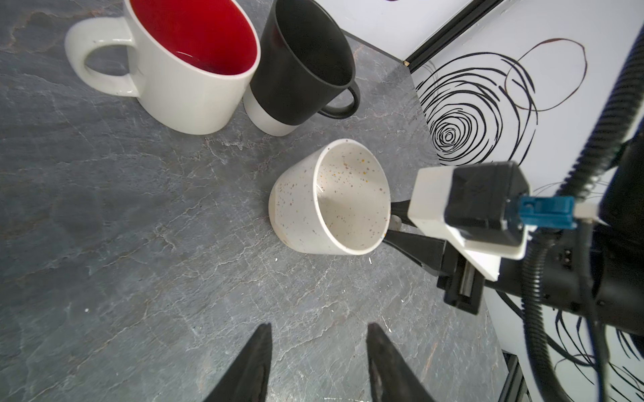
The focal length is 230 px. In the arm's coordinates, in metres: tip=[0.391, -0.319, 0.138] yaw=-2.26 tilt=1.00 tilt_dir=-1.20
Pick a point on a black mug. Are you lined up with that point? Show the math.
Black mug: pixel (305, 71)
Where the gripper would land if it went straight down: (225, 315)
Gap right in the image ~ 0.010 m
Gap up in the image ~ 0.172 m
Image right, in the arm's axes = (cos(yaw), sin(yaw)) = (cos(-2.26), sin(-2.26)) = (-0.636, -0.772)
Image up, in the arm's axes = (-sin(yaw), cos(yaw)) = (0.772, -0.636)
Move = gap right * image right + gap up * image up = 0.010 * (-0.636, -0.772) + 0.172 * (0.772, -0.636) = (0.126, -0.117) m
New position = tip + move = (0.391, -0.319) + (0.126, -0.117) = (0.517, -0.436) m
Distance to move = sqrt(0.126**2 + (-0.117)**2) = 0.172 m
Lined up (within 0.02 m)? 0.172 >= 0.02, so no
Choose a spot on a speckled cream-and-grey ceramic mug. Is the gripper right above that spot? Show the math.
Speckled cream-and-grey ceramic mug: pixel (336, 189)
Where the gripper would land if it went straight down: (225, 315)
Gap right in the image ~ 0.086 m
Gap up in the image ~ 0.114 m
Image right, in the arm's axes = (cos(yaw), sin(yaw)) = (cos(-2.26), sin(-2.26)) = (-0.636, -0.772)
Image up, in the arm's axes = (-sin(yaw), cos(yaw)) = (0.772, -0.636)
Move = gap right * image right + gap up * image up = 0.086 * (-0.636, -0.772) + 0.114 * (0.772, -0.636) = (0.033, -0.139) m
New position = tip + move = (0.391, -0.319) + (0.033, -0.139) = (0.424, -0.458) m
Distance to move = sqrt(0.033**2 + (-0.139)**2) = 0.143 m
Lined up (within 0.02 m)? 0.143 >= 0.02, so no
